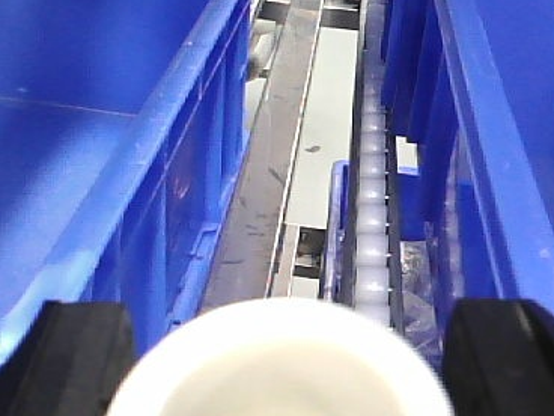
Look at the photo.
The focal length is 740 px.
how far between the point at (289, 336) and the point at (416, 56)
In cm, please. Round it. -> Somewhere around 55 cm.
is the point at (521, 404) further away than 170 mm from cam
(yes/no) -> No
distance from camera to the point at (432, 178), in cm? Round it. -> I'd say 47 cm.
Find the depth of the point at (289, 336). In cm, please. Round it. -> Roughly 10 cm.
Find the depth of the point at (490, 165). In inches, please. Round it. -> The depth is 11 in.
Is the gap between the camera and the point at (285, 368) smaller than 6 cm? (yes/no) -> No
